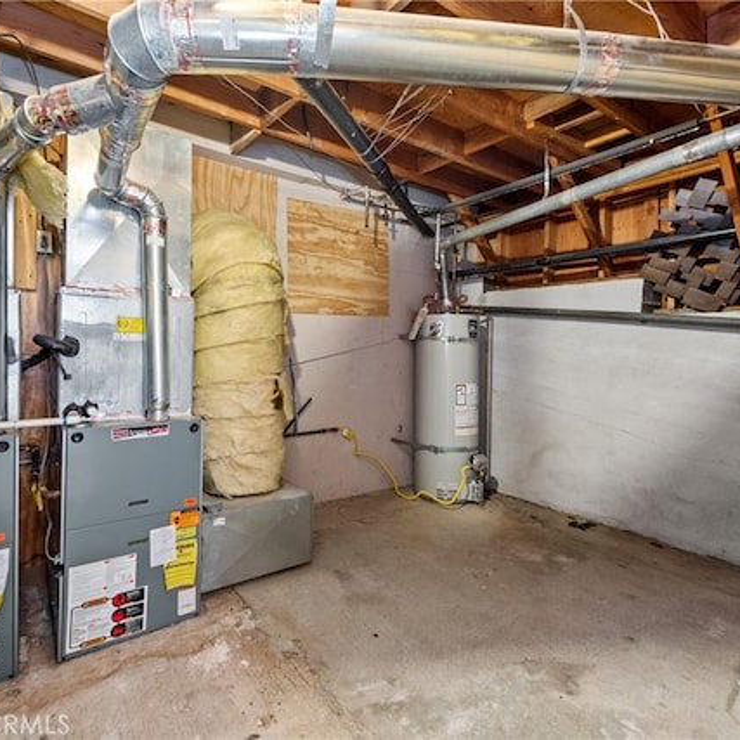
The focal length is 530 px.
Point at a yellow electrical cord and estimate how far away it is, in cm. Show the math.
Location: (397, 484)
Edge pixels: (342, 435), (456, 499)
Apparent span = √((456 − 342)² + (499 − 435)²) = 131 px
Physical span ≈ 75.0 cm
Depth = focal length × physical span / apparent span = 530 × 75.0 / 131 = 303.4 cm
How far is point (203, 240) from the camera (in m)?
2.148
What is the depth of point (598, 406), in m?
2.731
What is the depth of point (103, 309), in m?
1.870
